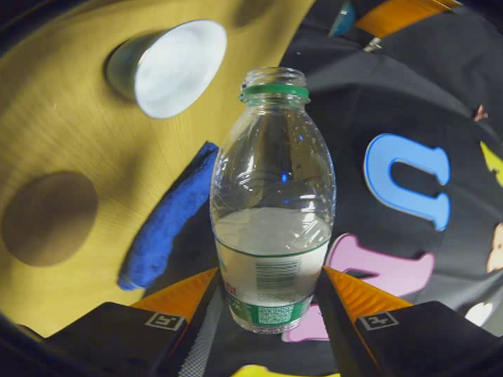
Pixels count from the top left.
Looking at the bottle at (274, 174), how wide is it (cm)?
Around 6.2 cm, I'd say.
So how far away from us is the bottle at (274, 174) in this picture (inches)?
The depth is 3.6 in.
